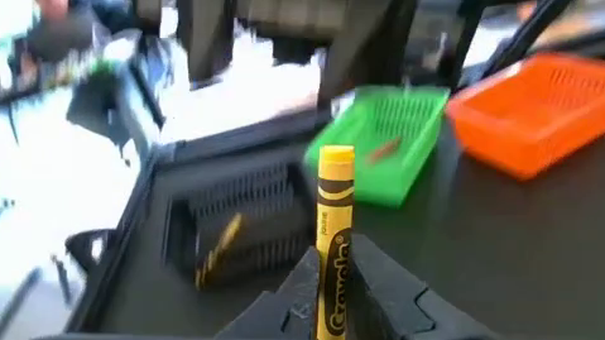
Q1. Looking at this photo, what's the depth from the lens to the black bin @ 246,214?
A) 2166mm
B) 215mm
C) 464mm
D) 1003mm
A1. C

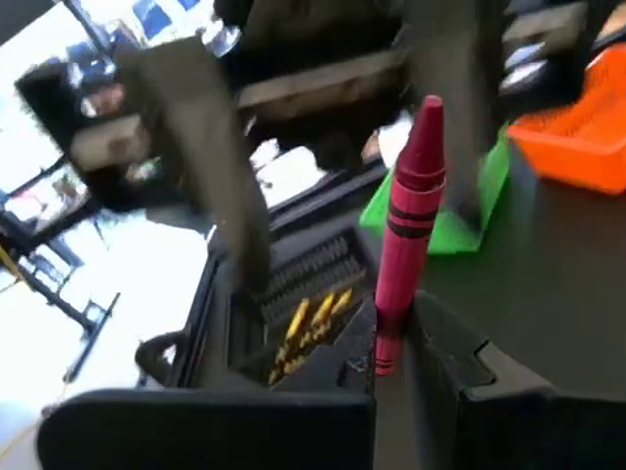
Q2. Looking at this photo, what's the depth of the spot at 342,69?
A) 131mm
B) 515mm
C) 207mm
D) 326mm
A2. A

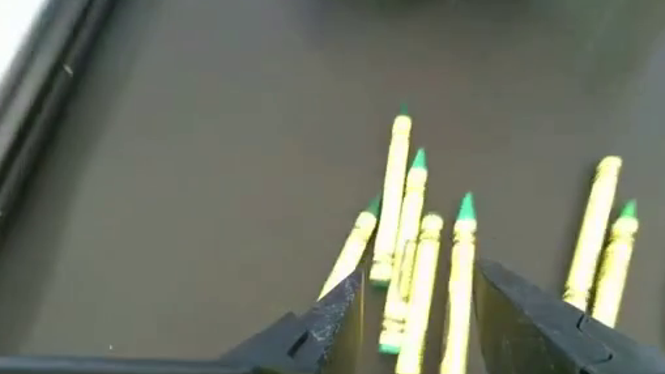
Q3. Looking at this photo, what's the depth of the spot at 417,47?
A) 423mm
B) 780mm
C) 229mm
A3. C

